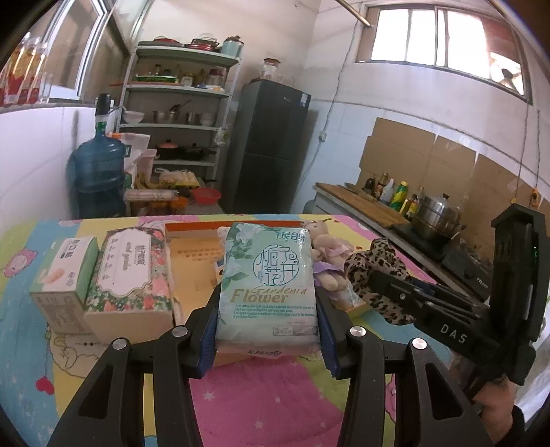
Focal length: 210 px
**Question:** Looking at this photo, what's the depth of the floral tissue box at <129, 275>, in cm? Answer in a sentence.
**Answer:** The distance from the camera to the floral tissue box at <129, 275> is 16.5 centimeters.

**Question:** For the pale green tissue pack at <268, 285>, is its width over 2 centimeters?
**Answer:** yes

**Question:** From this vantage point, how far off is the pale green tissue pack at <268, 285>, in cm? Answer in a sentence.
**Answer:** From the lens, the pale green tissue pack at <268, 285> is about 10.3 centimeters away.

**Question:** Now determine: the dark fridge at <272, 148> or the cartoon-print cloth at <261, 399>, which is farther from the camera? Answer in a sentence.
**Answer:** Looking at the dark fridge at <272, 148> and the cartoon-print cloth at <261, 399>, the one further back is the dark fridge.

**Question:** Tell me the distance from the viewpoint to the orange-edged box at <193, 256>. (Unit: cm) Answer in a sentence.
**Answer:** Seen from the camera, the orange-edged box at <193, 256> lies at a depth of 30.4 centimeters.

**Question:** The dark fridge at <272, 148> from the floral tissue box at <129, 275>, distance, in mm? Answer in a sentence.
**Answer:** The direct distance between the dark fridge at <272, 148> and the floral tissue box at <129, 275> works out to 1991 millimeters.

